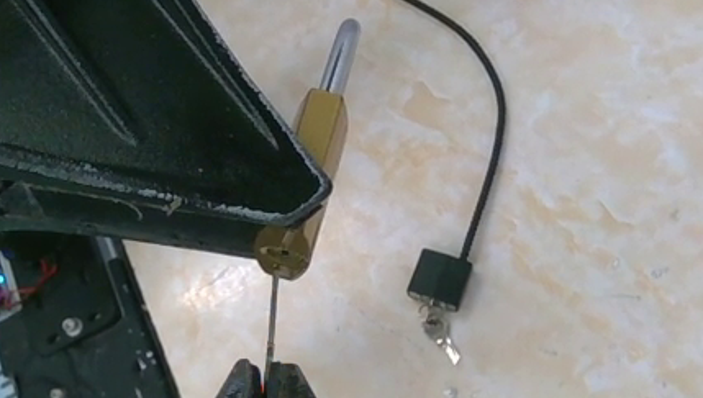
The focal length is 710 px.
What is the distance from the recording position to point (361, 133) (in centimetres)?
51.8

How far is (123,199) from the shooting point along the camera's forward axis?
0.425ft

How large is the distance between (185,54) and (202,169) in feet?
0.07

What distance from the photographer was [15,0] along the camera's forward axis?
131mm

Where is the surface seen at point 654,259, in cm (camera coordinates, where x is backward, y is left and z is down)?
(-44.6, -18.4, 3.8)

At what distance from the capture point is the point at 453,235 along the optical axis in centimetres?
47.7

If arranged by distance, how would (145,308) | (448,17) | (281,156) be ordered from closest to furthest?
(281,156) → (145,308) → (448,17)

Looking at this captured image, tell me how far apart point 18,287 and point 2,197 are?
395 millimetres

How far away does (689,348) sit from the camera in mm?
423

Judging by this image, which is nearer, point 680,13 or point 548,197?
point 548,197

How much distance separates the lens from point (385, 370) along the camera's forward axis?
1.481ft

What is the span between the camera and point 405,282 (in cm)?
47.1

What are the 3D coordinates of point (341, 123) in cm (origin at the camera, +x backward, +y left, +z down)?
(-15.0, 0.2, -1.5)

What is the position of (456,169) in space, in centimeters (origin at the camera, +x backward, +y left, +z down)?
(-49.4, -7.0, -1.9)

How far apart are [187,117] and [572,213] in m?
0.38

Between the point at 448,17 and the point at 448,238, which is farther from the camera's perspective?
the point at 448,17

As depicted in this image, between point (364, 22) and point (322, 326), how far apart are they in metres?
0.23

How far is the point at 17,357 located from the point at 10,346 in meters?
0.01

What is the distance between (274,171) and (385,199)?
36.4 centimetres

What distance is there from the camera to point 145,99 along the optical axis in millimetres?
132

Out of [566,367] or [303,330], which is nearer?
[566,367]

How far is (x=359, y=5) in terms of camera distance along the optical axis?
560mm

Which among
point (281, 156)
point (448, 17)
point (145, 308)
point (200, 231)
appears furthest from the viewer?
point (448, 17)
